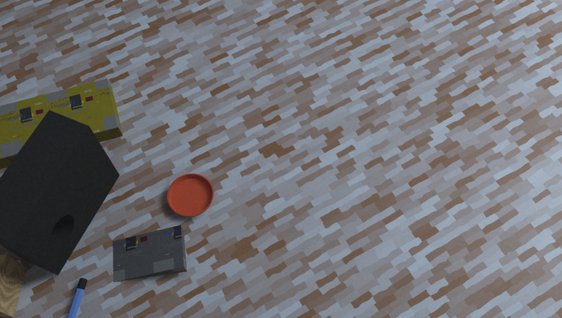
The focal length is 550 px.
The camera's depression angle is 64 deg.
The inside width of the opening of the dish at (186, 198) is 0.059 m.
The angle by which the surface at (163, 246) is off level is 15 deg.
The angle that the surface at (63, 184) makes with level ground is 90 deg.
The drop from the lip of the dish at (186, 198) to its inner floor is 0.008 m.
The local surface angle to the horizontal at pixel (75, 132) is 0 deg.
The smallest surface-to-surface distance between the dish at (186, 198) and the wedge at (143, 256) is 0.017 m.
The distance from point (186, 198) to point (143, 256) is 0.096 m.
